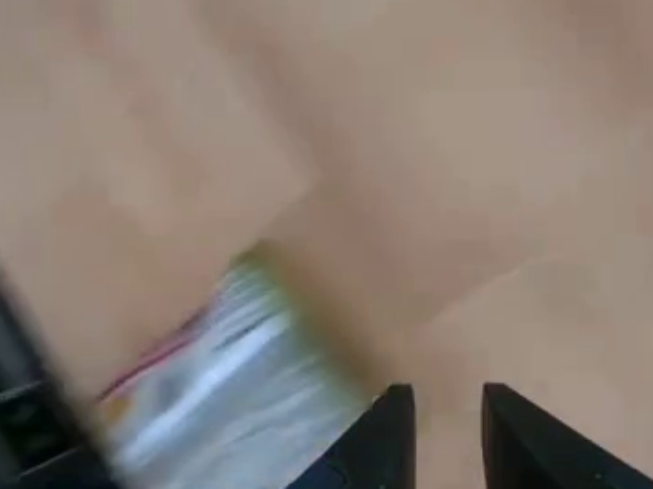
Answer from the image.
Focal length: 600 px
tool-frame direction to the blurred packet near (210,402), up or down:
down
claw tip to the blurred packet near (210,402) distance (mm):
159
